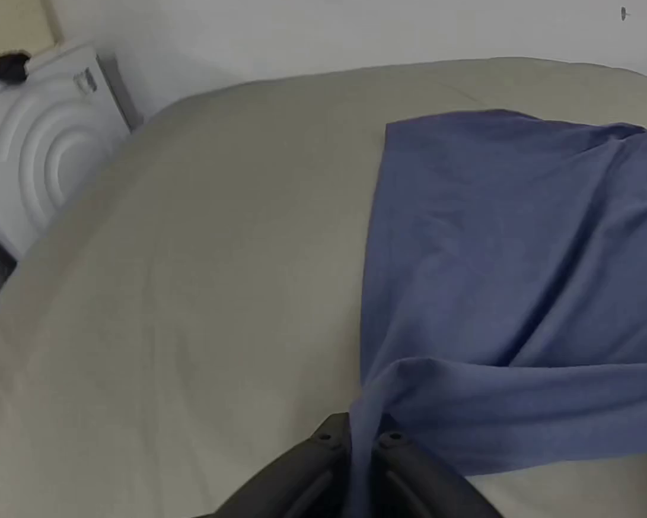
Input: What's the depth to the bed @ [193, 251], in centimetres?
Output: 33.0
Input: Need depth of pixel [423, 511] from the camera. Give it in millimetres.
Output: 57
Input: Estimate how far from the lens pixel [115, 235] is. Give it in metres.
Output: 0.405
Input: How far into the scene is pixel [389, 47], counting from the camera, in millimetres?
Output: 810
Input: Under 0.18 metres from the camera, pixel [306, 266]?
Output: no
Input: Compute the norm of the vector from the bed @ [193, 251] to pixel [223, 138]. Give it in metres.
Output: 0.299
